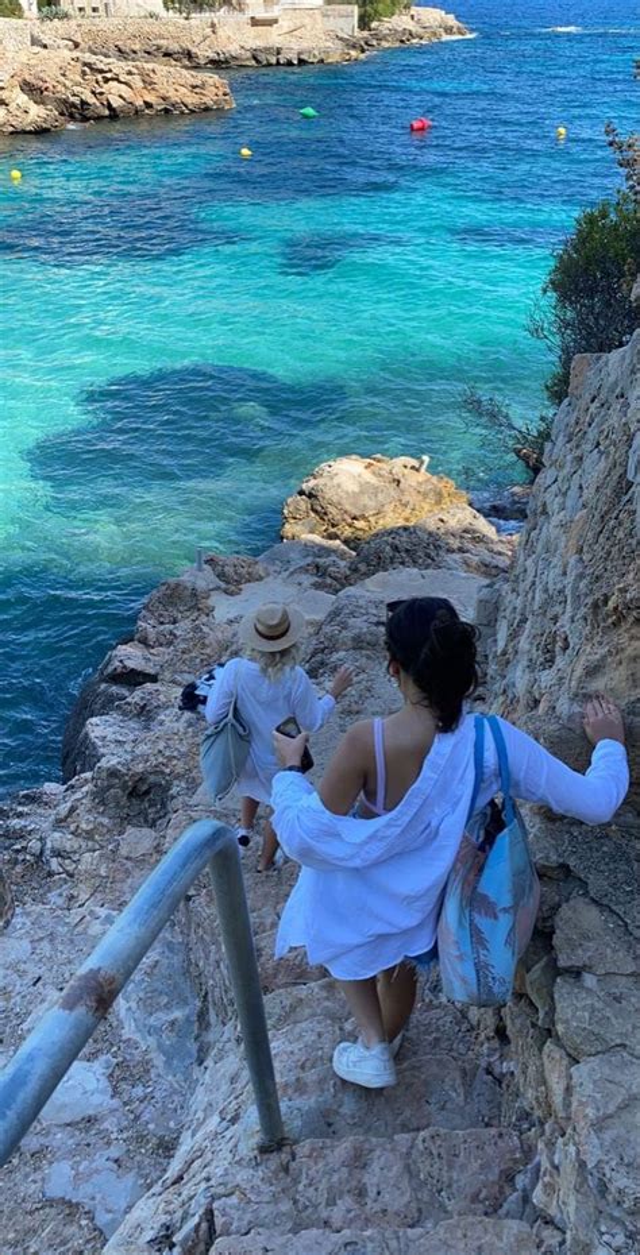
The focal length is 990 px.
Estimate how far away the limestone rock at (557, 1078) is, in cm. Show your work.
Opposite edges: (554, 1041), (563, 1129)
Actual span: about 26.2 cm
Span in the image = sqrt((563 - 554)^2 + (1129 - 1041)^2) = 88 px
Depth = focal length * actual span / span in the image = 990 * 26.2 / 88 = 294.8 cm
